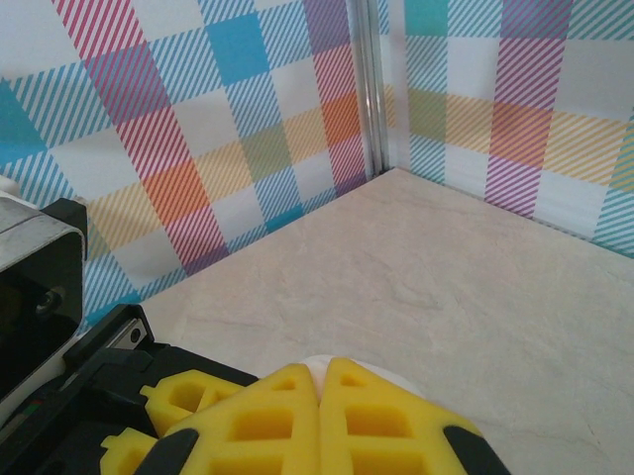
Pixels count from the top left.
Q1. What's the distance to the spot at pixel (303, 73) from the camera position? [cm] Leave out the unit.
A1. 68

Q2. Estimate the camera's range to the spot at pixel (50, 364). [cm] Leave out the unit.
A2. 13

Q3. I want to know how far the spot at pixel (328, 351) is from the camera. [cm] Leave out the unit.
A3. 47

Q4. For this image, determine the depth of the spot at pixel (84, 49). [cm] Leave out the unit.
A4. 49

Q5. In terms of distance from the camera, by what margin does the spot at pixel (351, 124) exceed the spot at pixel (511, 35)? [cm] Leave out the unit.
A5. 27

